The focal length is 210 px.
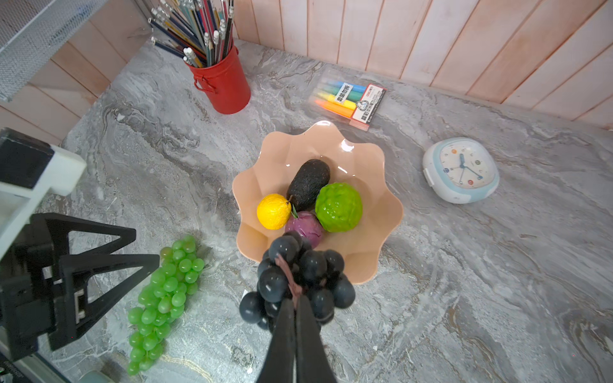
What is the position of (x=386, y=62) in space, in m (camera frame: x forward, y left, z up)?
(0.466, -0.207, 0.255)

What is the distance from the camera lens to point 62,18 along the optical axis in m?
0.41

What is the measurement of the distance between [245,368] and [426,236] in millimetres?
335

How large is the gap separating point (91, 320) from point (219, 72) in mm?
362

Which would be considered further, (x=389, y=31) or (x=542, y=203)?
(x=389, y=31)

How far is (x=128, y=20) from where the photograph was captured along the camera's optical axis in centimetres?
59.9

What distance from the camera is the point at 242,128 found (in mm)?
458

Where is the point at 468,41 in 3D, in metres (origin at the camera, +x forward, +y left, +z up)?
(0.376, -0.311, 0.240)

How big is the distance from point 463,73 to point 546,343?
0.43m

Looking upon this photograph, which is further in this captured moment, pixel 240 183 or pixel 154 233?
pixel 154 233

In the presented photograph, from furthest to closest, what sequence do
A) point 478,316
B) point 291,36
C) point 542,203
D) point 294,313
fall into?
point 291,36
point 542,203
point 478,316
point 294,313

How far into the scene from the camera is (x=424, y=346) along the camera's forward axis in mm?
299

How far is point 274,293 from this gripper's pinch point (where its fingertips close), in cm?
1.8

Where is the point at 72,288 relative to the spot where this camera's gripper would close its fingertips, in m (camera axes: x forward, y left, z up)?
(0.070, 0.166, -0.023)

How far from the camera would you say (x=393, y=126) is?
0.42 metres

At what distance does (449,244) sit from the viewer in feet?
1.11

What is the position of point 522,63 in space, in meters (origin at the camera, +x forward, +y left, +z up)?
(0.370, -0.399, 0.200)

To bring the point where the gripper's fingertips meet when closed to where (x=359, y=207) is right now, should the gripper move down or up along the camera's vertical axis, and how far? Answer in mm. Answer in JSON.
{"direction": "up", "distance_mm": 24}

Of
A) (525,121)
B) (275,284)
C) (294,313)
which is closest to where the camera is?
(294,313)

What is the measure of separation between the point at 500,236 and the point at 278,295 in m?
0.40

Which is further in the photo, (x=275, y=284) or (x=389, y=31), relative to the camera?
(x=389, y=31)

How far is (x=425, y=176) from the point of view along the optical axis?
0.36 meters

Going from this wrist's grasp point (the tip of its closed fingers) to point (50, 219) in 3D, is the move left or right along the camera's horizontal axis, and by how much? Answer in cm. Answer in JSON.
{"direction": "left", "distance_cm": 23.1}

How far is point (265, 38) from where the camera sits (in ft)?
1.79

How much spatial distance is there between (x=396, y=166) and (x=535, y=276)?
240mm

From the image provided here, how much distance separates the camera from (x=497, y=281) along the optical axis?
0.32 metres

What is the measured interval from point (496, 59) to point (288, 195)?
1.428 feet
